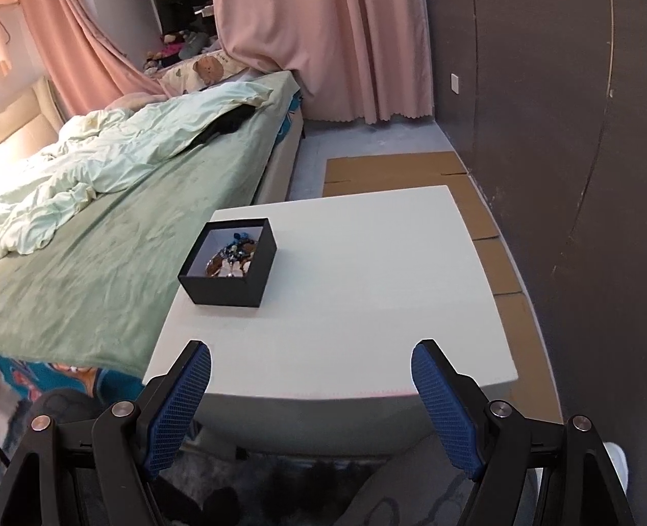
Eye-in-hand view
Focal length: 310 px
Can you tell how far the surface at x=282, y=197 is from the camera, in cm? 117.6
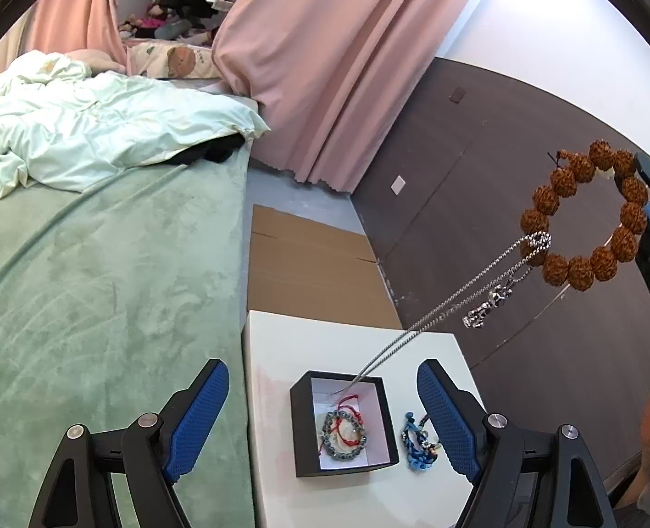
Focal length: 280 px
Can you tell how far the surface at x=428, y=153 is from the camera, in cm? 129.9
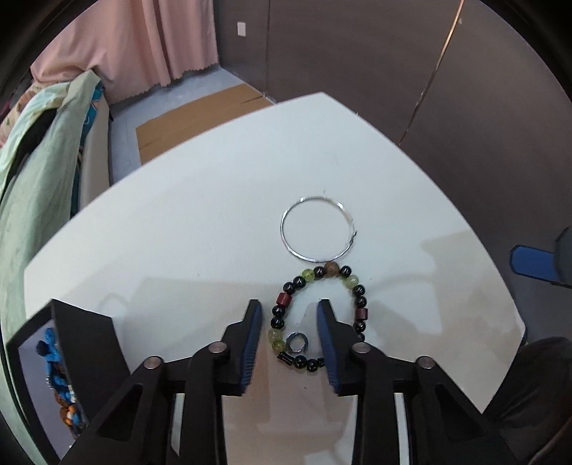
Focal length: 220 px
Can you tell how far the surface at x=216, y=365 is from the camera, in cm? 6.7
